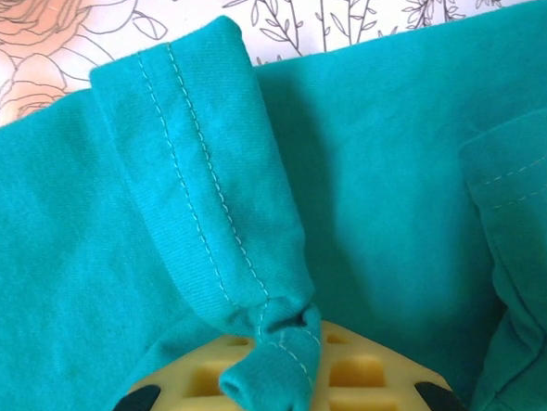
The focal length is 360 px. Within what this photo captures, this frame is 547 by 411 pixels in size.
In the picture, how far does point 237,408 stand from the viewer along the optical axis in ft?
0.189

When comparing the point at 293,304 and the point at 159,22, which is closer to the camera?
the point at 293,304

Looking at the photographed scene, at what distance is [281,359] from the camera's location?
6.2cm

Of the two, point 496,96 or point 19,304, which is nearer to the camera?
point 19,304

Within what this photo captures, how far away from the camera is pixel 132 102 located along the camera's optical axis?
0.076 metres

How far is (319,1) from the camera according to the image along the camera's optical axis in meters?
0.117

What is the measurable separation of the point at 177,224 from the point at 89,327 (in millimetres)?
43

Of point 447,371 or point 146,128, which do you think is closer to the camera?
point 146,128

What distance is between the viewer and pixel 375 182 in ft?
0.359

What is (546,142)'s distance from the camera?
0.099 m

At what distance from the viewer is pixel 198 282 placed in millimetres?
75

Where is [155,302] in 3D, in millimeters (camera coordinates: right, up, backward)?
(-31, -25, -95)

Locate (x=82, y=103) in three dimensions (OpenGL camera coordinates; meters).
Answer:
(-0.048, 0.025, -0.091)

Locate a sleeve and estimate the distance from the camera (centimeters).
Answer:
(205,186), 7.5 centimeters

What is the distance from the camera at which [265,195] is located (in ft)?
0.261

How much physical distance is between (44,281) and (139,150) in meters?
0.047

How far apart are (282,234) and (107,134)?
0.052 m

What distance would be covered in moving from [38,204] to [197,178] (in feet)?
0.152
